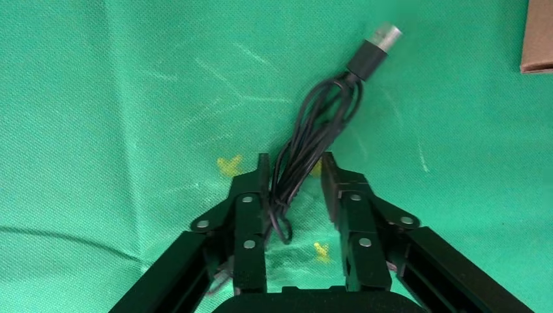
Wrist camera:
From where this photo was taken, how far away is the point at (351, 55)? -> 18.0 centimeters
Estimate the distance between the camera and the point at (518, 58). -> 19.6 centimeters
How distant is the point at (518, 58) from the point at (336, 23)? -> 13.4 centimeters
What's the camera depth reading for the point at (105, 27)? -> 15.6 centimeters
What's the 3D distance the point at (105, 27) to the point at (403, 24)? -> 17.9 centimeters
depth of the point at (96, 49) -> 15.8 centimeters
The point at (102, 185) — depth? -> 17.4 centimeters
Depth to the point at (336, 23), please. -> 17.5 centimeters
